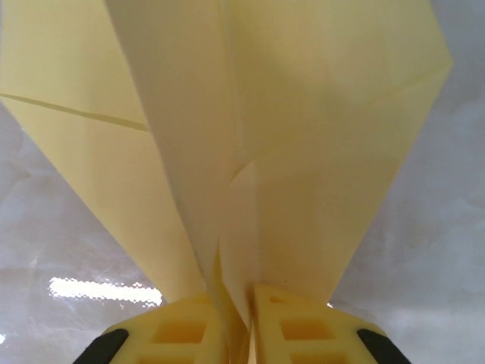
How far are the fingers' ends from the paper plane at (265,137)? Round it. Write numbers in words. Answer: five centimetres
